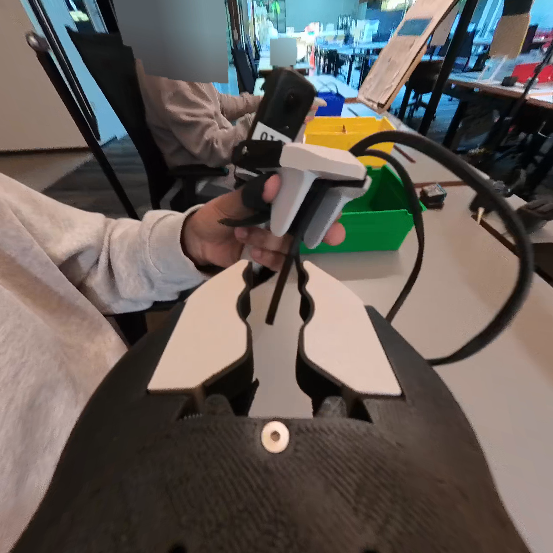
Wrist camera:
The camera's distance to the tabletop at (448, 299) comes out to 40 cm.
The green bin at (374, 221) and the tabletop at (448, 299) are 19 cm apart.
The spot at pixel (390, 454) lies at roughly 5 cm from the camera.
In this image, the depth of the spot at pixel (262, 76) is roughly 241 cm.
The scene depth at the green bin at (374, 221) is 43 cm.
